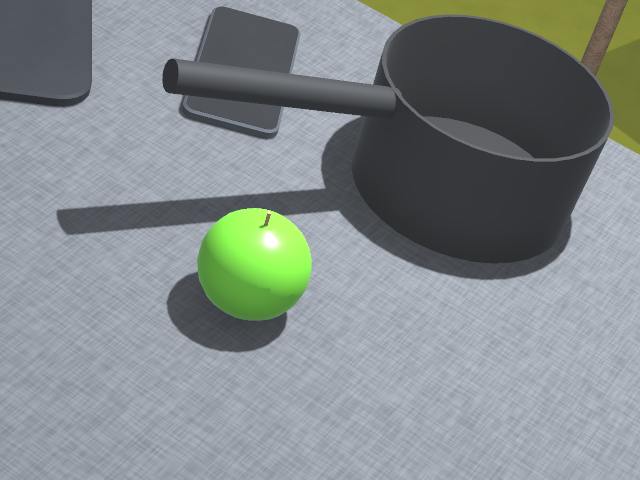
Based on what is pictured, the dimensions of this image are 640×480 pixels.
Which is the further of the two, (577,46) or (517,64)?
(577,46)

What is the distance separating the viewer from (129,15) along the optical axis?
49.84 inches

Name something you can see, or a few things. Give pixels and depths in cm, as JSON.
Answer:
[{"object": "phone", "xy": [245, 50], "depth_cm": 125.3}]

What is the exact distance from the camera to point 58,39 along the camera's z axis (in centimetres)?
120.2

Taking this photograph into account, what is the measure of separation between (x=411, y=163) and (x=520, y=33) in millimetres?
165

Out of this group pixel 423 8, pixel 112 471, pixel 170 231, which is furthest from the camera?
pixel 423 8

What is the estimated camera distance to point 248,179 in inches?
45.17

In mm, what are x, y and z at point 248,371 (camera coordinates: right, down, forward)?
(-44, 81, 1004)

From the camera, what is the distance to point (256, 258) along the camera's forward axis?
0.99 m

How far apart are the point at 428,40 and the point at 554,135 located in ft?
0.40

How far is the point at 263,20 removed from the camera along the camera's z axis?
129.1cm

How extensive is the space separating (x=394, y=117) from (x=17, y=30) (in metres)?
0.30

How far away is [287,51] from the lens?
1266mm

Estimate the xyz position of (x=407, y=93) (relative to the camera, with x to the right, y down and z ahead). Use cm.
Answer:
(6.6, -11.1, 122.7)

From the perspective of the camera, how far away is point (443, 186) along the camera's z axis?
43.39 inches

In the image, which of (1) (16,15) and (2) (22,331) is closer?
(2) (22,331)

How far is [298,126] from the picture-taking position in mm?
1209

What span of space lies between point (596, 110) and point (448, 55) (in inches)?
4.76
